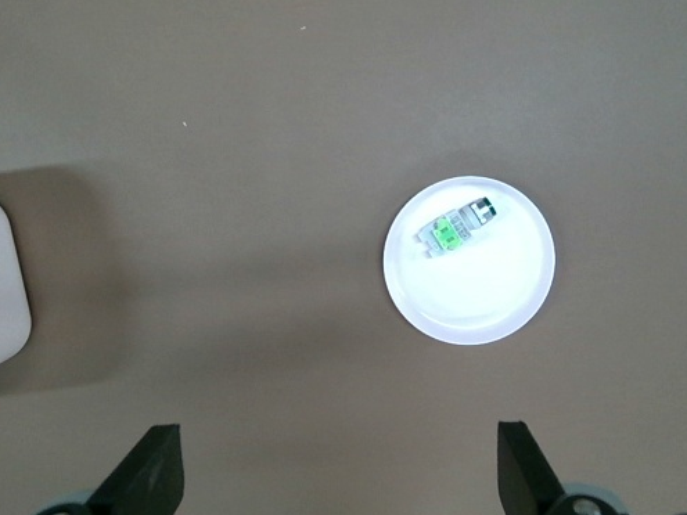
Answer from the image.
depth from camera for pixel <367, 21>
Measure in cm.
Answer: 56.2 centimetres
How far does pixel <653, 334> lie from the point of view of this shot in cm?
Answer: 57.9 centimetres
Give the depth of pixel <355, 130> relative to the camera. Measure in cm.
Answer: 58.0 centimetres
